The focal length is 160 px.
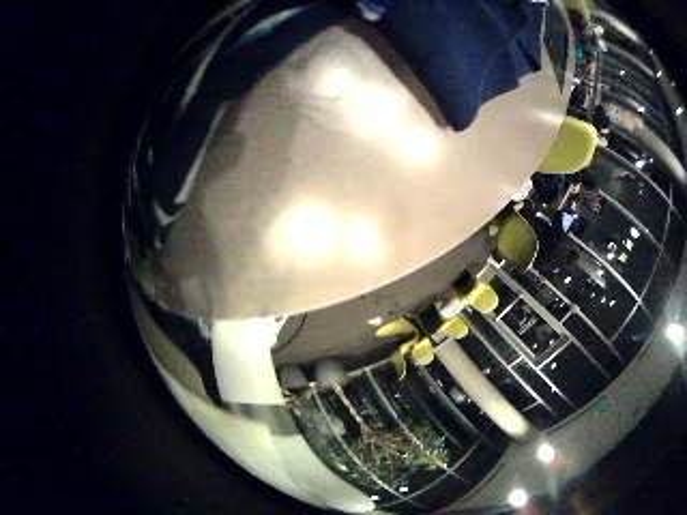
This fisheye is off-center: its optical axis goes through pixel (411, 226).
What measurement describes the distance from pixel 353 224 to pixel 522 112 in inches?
8.08

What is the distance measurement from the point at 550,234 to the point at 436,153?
1.49m

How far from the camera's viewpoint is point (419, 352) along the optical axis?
2566 mm

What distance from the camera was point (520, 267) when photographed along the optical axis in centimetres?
113.6

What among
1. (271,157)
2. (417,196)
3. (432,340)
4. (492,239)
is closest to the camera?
(271,157)

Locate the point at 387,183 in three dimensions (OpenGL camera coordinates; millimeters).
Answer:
(-15, 27, -97)

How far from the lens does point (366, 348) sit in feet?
7.85

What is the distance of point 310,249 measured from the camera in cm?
9.0

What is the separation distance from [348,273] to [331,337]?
7.236 feet

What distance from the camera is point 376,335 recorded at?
88.95 inches

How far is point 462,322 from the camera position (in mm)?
2641

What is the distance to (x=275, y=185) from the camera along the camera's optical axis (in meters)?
0.06

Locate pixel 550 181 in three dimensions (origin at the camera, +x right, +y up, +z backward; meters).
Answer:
(1.665, 0.548, -1.515)

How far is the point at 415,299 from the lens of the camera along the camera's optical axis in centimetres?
218.8

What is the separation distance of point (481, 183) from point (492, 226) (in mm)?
2415

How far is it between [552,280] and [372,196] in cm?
488.9

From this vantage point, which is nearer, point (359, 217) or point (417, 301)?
point (359, 217)

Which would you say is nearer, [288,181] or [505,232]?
[288,181]

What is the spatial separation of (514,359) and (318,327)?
4.18 metres

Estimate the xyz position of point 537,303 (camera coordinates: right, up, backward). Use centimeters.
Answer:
(252.1, -154.5, -251.3)

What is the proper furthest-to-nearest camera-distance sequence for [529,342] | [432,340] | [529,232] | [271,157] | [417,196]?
[529,342] > [432,340] > [529,232] > [417,196] > [271,157]

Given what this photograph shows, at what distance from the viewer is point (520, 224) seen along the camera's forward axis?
1.13 metres
